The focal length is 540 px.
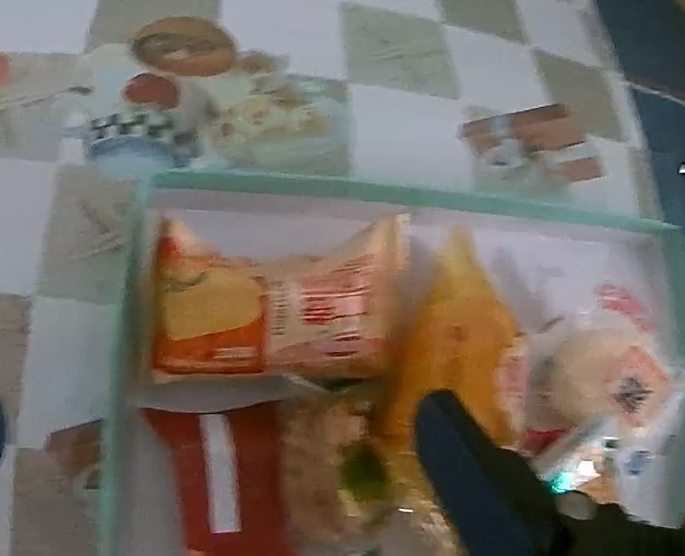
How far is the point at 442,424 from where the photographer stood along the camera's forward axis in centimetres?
10.5

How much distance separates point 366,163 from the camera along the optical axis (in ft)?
0.815

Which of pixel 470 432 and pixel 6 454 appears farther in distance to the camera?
pixel 6 454

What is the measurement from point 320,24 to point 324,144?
0.251ft

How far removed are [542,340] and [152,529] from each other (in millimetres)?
181

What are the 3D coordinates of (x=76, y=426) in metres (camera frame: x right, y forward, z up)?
(-0.098, 0.180, -0.059)

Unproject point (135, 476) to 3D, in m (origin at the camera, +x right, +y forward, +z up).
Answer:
(-0.074, 0.180, -0.076)

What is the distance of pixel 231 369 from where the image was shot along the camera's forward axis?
178mm

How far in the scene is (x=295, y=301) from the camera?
175 mm

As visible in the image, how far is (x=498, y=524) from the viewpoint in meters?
0.082

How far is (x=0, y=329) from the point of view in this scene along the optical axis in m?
0.179

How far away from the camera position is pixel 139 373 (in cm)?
18.0

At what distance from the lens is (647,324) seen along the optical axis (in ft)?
0.707

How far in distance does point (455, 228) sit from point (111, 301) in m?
0.139

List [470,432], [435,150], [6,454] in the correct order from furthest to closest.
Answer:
[435,150] > [6,454] > [470,432]

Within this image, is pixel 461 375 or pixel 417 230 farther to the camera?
pixel 417 230

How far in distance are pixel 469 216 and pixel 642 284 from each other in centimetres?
13.3

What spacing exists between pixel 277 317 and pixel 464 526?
0.327 ft

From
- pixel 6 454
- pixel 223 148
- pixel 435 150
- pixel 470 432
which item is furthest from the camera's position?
pixel 435 150

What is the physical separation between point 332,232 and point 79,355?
0.116 m

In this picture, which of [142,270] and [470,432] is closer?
[470,432]

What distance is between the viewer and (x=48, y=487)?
170 millimetres

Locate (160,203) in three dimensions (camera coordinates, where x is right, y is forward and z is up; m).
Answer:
(-0.071, 0.201, 0.030)
